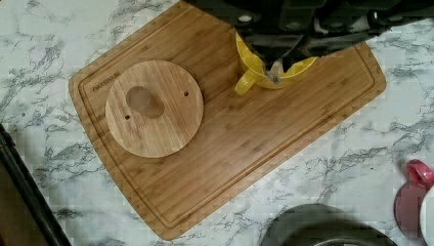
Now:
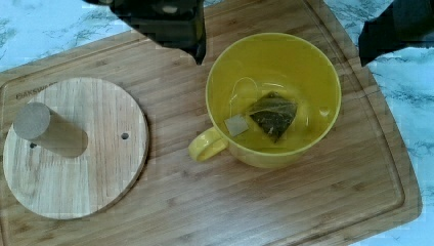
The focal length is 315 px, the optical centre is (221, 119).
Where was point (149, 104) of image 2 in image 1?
[190, 68]
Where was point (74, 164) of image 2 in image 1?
[160, 121]
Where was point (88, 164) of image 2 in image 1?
[170, 118]
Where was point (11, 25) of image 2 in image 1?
[58, 37]
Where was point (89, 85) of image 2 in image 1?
[148, 66]
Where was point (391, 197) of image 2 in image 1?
[366, 82]
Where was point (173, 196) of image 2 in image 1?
[228, 123]
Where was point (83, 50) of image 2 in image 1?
[127, 42]
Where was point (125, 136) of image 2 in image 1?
[186, 94]
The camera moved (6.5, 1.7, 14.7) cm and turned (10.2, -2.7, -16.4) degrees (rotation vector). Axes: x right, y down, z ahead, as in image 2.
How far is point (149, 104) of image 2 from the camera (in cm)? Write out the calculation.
Same point in image 1: (190, 68)
Lens distortion: small
Without the rotation = (190, 68) rotated by (-10.2, 2.7, 16.4) degrees = (213, 119)
Shift in x = 213 − 149 = 64 px
Pixels from centre = 213 − 221 = -8 px
Depth = (focal length × move right − pixels from centre × move ahead) / shift = (315 × 6.5 − (-8) × 14.7) / 64 = (2047.5 − (-117.6)) / 64 = 2165.1 / 64 = 33.8 cm
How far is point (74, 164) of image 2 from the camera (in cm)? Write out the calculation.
Same point in image 1: (160, 121)
Lens distortion: small
Without the rotation = (160, 121) rotated by (-10.2, 2.7, 16.4) degrees = (168, 161)
Shift in x = 168 − 74 = 94 px
Pixels from centre = 168 − 221 = -53 px
Depth = (focal length × move right − pixels from centre × move ahead) / shift = (315 × 6.5 − (-53) × 14.7) / 94 = (2047.5 − (-779.1)) / 94 = 2826.6 / 94 = 30.1 cm
